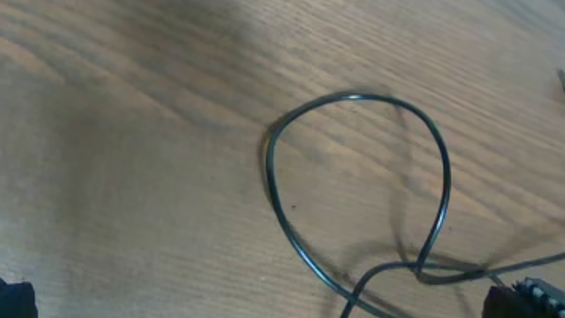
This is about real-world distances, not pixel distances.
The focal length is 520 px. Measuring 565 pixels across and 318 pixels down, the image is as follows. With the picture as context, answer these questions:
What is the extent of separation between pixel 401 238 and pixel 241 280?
123mm

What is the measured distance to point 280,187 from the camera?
34.2 centimetres

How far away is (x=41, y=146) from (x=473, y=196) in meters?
0.31

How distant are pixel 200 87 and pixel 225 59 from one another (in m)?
0.03

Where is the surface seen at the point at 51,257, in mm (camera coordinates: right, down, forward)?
(-125, 53, 277)

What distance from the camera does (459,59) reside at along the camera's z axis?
17.11 inches

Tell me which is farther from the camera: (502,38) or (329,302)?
(502,38)

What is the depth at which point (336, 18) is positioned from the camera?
1.281ft

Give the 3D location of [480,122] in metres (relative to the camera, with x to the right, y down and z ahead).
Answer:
(0.163, -0.031, 0.428)

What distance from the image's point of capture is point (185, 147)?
32.1 centimetres

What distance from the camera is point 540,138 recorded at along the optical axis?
0.45 m

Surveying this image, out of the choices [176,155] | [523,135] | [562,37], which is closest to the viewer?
[176,155]

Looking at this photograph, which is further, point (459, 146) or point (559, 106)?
point (559, 106)

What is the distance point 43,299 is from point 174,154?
0.354 feet

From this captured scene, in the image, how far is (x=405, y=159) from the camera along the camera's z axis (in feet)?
1.28

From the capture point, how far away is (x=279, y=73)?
1.179 feet

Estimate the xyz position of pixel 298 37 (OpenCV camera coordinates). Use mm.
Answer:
(11, -89, 373)

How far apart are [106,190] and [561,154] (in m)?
0.39

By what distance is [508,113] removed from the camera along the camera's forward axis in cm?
44.5

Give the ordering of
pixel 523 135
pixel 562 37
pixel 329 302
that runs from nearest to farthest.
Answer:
1. pixel 329 302
2. pixel 523 135
3. pixel 562 37

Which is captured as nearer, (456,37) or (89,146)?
(89,146)

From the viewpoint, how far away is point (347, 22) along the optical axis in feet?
1.29

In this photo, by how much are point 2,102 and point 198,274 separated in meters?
0.15
